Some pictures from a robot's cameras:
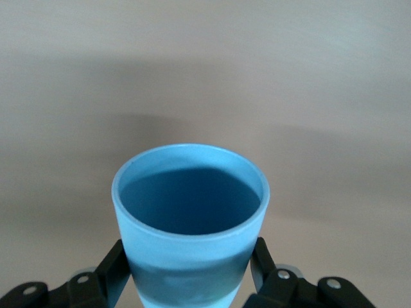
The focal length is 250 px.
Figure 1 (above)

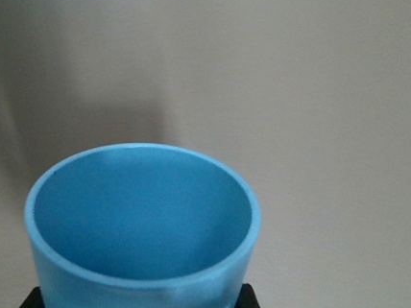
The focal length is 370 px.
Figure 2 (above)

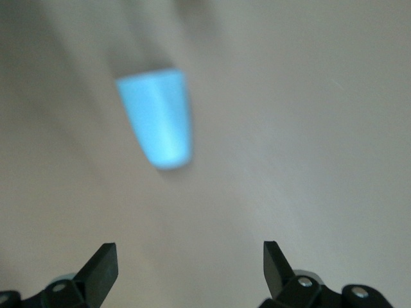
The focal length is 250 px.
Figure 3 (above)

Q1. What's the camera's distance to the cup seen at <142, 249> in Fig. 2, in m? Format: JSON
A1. {"result_m": 0.179}

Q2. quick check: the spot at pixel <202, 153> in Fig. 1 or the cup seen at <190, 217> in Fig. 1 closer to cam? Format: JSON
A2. {"result": "spot at pixel <202, 153> in Fig. 1"}

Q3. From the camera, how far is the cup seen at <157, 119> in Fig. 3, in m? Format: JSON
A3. {"result_m": 0.279}

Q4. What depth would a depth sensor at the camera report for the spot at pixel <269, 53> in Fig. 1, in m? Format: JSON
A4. {"result_m": 0.251}

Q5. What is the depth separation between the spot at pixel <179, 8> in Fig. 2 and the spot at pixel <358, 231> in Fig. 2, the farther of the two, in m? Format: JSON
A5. {"result_m": 0.041}

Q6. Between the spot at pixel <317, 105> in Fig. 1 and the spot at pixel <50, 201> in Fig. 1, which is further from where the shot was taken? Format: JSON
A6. {"result": "spot at pixel <50, 201> in Fig. 1"}

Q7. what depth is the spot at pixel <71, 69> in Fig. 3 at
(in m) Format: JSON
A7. {"result_m": 0.314}

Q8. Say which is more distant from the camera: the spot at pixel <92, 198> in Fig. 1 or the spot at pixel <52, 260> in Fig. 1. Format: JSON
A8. {"result": "spot at pixel <52, 260> in Fig. 1"}

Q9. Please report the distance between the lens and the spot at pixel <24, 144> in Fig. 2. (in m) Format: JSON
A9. {"result_m": 0.193}

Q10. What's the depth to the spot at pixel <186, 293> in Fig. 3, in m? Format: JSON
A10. {"result_m": 0.404}

